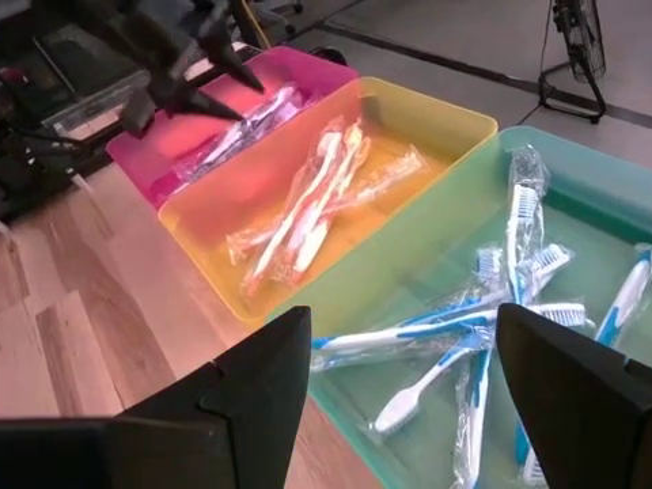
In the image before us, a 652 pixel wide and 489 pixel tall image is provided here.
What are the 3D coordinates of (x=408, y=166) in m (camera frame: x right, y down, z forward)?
(0.076, -0.071, 0.398)

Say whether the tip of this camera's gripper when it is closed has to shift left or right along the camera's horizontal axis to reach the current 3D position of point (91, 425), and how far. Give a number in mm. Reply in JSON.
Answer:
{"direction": "left", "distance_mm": 40}

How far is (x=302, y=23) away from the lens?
3294 millimetres

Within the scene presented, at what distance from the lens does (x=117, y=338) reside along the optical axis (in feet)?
1.336

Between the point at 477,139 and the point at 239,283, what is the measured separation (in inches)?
9.67

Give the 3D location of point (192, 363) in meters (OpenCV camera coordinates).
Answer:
(-0.106, 0.095, 0.363)

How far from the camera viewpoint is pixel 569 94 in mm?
1793

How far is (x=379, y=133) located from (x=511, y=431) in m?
0.333

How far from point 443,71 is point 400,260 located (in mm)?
2221

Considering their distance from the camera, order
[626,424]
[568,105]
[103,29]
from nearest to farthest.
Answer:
[626,424] → [103,29] → [568,105]

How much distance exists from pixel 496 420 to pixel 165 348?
0.881 ft

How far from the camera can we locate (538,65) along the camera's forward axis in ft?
6.641

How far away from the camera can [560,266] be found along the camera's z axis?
0.284m

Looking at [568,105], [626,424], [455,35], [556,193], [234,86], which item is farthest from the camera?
[455,35]

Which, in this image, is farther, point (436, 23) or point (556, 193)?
point (436, 23)

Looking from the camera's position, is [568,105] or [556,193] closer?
[556,193]

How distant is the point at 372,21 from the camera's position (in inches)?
116.59

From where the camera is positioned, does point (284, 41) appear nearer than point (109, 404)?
No

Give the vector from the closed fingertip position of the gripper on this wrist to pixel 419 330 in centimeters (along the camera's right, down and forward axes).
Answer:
(3.9, 3.7, 17.2)

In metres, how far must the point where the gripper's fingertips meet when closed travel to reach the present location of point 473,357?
0.195

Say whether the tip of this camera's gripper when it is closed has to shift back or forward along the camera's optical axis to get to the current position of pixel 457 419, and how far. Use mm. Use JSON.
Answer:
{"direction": "forward", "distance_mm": 156}

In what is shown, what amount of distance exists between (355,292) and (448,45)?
249.7cm

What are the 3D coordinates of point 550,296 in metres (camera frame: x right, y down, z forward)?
(0.160, 0.037, 0.297)

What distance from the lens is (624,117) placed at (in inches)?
63.44

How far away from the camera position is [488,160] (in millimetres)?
341

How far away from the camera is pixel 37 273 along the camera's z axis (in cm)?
51.5
